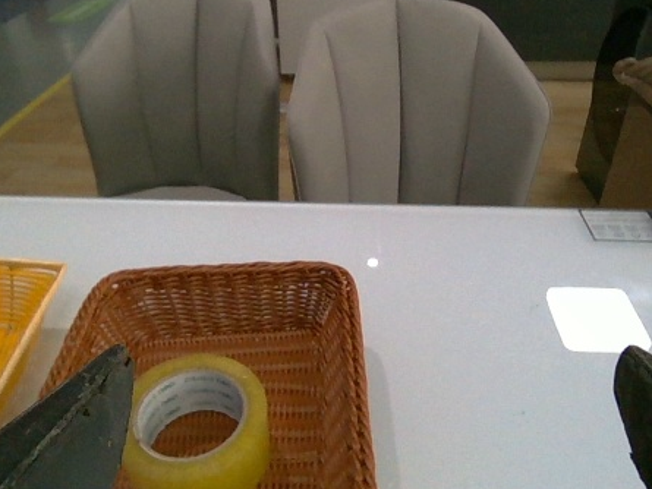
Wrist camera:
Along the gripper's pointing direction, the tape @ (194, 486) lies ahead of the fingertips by 17.0 centimetres.
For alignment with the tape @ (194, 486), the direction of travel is left.
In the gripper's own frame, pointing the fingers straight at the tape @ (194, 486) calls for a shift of 9.5 centimetres to the left and 26.7 centimetres down.
